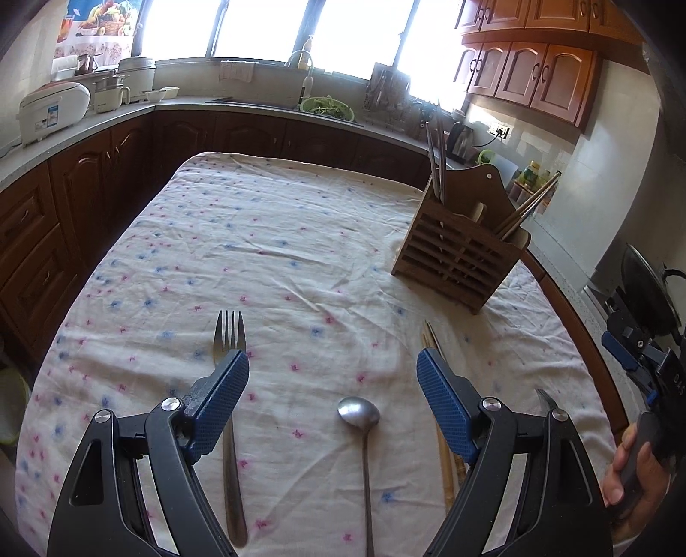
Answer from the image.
Q1. Give a pixel on a metal spoon, and its distance along the optical axis in centimeters.
A1. 359,412, 19.3 cm

Q2. Where in the image do you see the wooden utensil holder, and how far from the camera (in centimeters)?
A2. 460,253, 29.9 cm

Q3. Could you estimate how far the fork is from the camera? Tell me briefly.
A3. 21.2 cm, roughly.

Q4. Pixel 356,234 — depth? Tell me briefly.
A4. About 40.4 cm from the camera.

Q5. Locate the flowered tablecloth and estimate the distance from the camera (centimeters).
A5. 266,257, 30.8 cm

